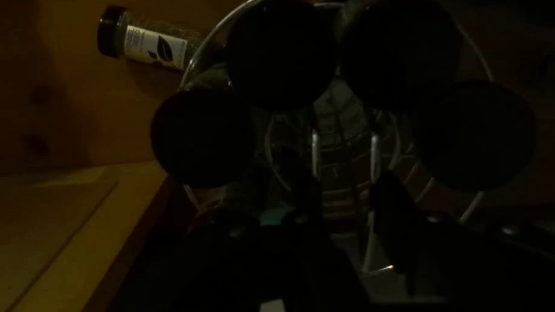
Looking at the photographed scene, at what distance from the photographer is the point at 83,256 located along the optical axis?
30.6 cm

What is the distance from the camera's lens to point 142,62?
384mm

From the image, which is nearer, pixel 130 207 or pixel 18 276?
pixel 18 276

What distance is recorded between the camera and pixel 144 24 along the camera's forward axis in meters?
0.370

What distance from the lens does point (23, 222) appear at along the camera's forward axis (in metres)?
0.360

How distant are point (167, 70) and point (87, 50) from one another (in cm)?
7.8

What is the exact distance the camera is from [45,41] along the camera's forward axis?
0.417 metres

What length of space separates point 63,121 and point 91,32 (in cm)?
9.8

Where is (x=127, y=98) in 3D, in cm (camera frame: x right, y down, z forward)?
(-14.7, -5.7, 43.1)

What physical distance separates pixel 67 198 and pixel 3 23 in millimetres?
180

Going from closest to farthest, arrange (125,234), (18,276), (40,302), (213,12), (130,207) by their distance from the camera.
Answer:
(40,302), (18,276), (125,234), (130,207), (213,12)

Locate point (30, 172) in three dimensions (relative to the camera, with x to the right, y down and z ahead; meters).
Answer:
(-0.262, 0.017, 0.468)

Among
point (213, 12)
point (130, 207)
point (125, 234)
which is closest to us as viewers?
point (125, 234)

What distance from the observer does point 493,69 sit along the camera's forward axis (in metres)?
0.397

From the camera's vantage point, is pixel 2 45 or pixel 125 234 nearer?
pixel 125 234

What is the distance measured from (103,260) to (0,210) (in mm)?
152

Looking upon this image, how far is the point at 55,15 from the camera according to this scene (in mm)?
407

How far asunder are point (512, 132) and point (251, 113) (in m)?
0.101

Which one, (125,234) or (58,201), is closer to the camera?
(125,234)

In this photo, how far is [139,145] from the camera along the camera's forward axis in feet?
1.471

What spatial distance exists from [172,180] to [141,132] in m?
0.061

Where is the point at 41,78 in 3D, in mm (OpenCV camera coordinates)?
(-231, -77, 430)

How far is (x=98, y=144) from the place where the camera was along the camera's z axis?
45.1 centimetres
